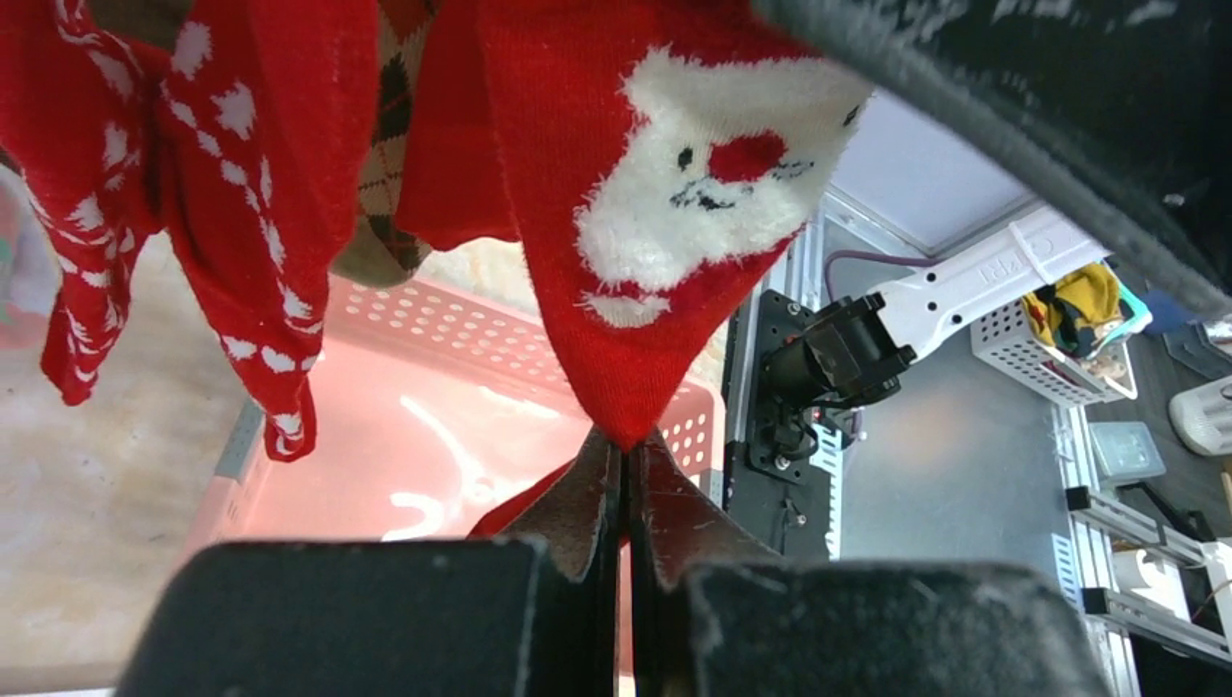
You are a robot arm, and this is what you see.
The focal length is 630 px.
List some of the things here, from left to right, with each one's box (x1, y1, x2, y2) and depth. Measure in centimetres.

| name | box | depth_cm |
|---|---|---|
| pink plastic basket | [185, 279, 725, 559] | 45.1 |
| clear plastic container | [1090, 421, 1167, 486] | 223.2 |

